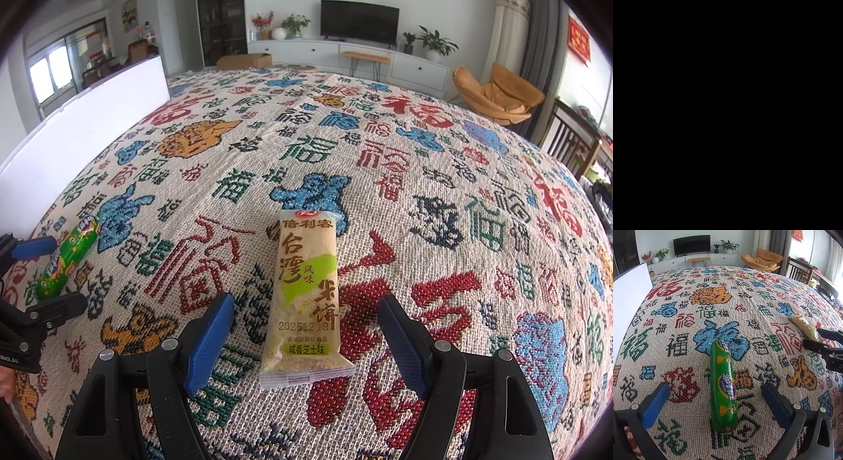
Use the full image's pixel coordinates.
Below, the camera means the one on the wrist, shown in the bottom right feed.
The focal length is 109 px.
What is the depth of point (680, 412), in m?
0.095
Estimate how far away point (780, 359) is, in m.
0.128
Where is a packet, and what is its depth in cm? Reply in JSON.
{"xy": [802, 324], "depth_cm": 15.6}
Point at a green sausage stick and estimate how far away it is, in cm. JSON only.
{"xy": [723, 380], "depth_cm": 9.4}
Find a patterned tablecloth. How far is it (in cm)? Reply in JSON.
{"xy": [714, 301], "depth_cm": 20.5}
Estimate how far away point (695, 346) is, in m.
0.141
